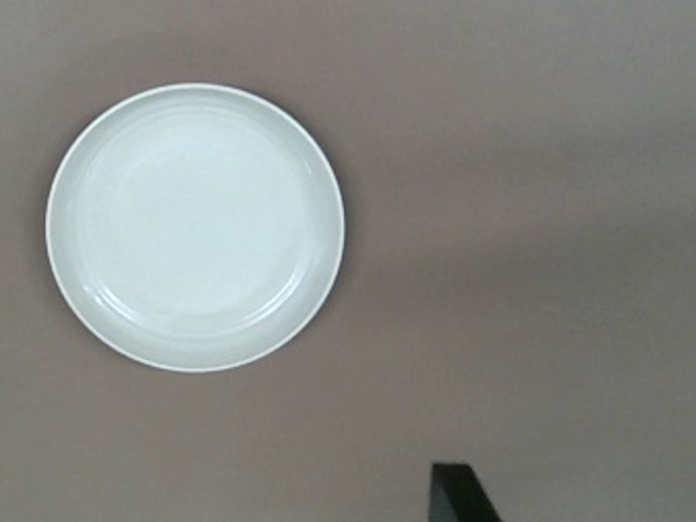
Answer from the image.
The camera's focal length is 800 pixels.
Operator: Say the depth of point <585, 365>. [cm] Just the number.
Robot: 62.7
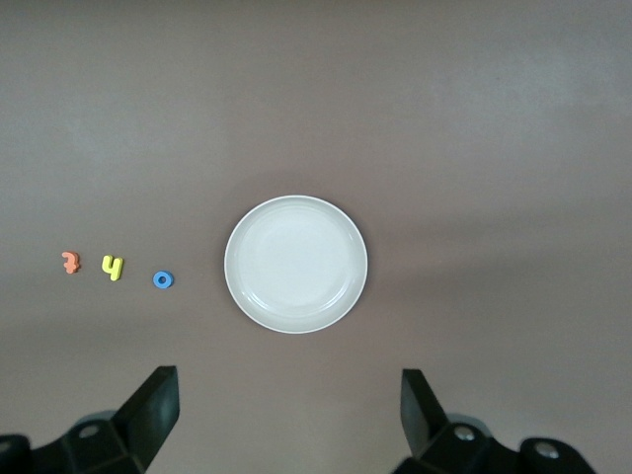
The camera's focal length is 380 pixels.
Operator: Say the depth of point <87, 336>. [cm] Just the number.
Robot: 55.8
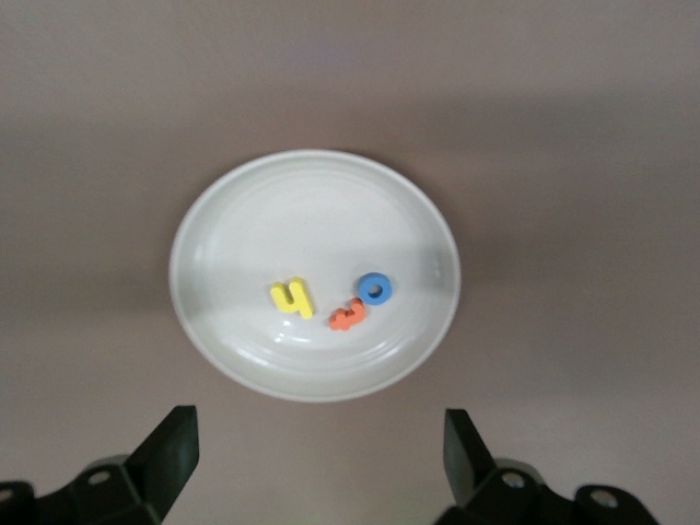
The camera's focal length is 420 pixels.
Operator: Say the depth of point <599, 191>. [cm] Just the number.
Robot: 29.7
